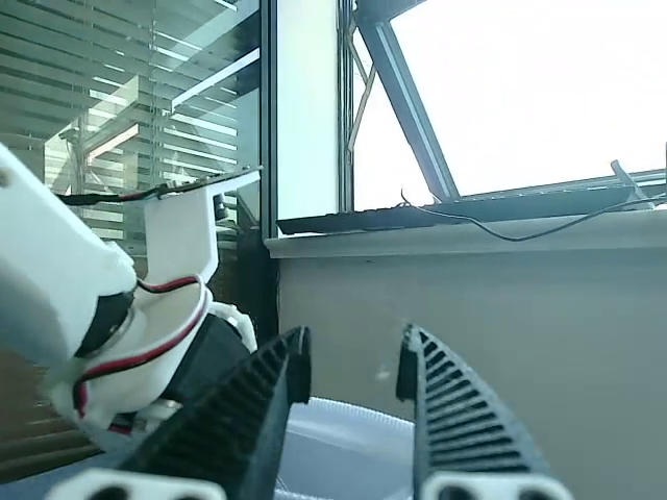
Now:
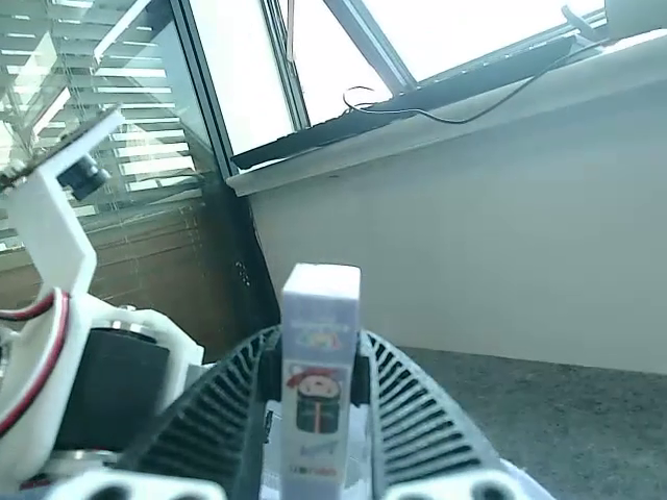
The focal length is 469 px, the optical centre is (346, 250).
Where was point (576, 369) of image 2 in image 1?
out of view
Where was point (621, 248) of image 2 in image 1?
[652, 403]
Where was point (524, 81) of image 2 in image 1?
[581, 216]
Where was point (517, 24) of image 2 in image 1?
[567, 167]
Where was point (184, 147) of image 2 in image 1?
[233, 201]
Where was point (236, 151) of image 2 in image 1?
[280, 216]
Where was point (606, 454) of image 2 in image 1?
out of view
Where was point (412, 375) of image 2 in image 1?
on the gripper
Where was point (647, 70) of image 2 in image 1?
out of view
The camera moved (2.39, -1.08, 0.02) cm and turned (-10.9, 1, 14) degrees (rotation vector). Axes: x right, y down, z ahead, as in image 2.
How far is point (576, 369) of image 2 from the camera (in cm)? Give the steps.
In image 1: out of view, so can't triangulate
Depth ≈ 45.7 cm
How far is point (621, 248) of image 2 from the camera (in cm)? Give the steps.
In image 1: (652, 403)
Lens distortion: small
Without the rotation = (652, 403) rotated by (10.9, -1, -14) degrees = (649, 235)
Disparity in x = 649 - 621 = 28 px
Pixels from centre = 649 - 346 = 303 px
Depth = (focal length × move right - pixels from centre × move ahead) / disparity = (469 × 2.39 - 303 × 0.02) / 28 = (1120.91 - 6.06) / 28 = 1114.85 / 28 = 39.8 cm
